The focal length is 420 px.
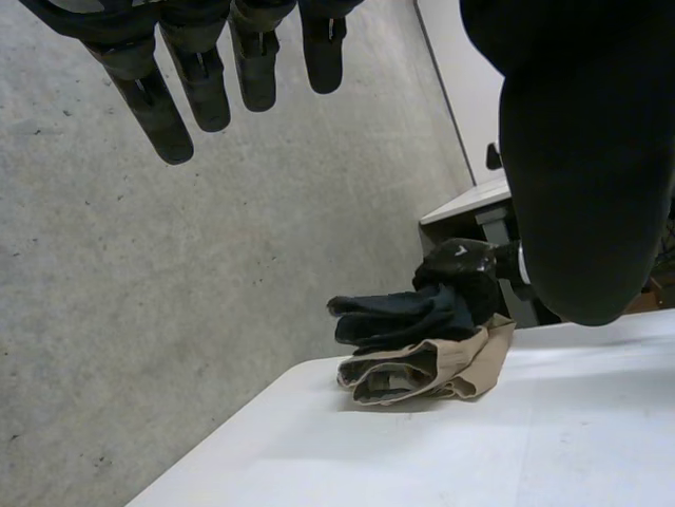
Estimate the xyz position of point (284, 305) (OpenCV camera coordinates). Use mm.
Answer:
(-128, 114, 976)

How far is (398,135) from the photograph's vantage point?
179.7 centimetres

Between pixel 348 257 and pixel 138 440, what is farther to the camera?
pixel 348 257

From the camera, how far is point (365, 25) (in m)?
1.789

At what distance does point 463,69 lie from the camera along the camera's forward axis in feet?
7.680

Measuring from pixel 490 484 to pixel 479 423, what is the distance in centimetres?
10.0

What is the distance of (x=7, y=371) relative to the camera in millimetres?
528

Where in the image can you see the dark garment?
[401,311]

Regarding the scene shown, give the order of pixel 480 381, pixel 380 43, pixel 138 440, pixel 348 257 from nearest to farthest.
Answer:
pixel 480 381
pixel 138 440
pixel 348 257
pixel 380 43

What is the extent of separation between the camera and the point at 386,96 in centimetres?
179.5

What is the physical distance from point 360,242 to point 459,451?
925mm

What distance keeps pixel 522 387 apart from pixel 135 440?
0.569 m

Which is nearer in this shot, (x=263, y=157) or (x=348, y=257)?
(x=263, y=157)

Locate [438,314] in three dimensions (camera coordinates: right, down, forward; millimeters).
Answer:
(133, 76, 553)

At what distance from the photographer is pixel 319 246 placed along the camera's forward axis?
1.145m

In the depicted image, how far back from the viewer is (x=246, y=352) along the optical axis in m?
0.851

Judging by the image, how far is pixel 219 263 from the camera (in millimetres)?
850

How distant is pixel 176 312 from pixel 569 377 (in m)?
0.623
